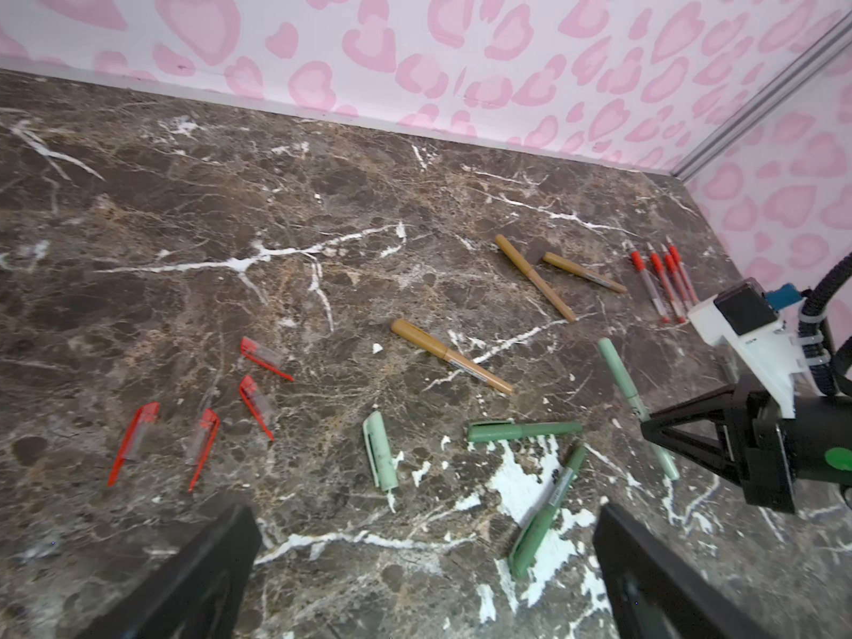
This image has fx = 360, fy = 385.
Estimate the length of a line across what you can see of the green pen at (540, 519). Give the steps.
True span ~ 13.4 cm
Edges: (512, 575), (578, 445)
Apparent span = sqrt((578 - 512)**2 + (575 - 445)**2) = 146 px
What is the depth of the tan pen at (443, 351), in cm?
36.3
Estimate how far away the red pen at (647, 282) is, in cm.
53.8
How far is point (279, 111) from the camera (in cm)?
42.6
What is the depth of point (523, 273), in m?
0.457
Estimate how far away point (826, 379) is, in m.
0.257
